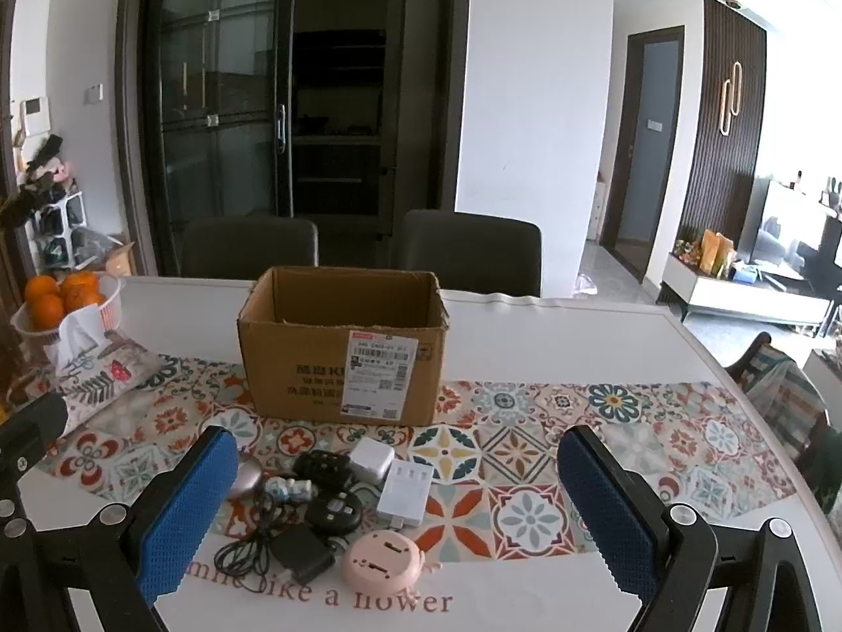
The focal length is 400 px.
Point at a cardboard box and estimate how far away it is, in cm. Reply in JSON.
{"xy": [313, 312], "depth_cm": 59.3}
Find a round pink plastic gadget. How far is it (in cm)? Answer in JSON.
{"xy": [382, 563], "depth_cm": 31.2}
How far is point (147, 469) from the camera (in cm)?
40.9
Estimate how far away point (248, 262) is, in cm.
91.5
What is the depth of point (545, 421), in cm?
52.7
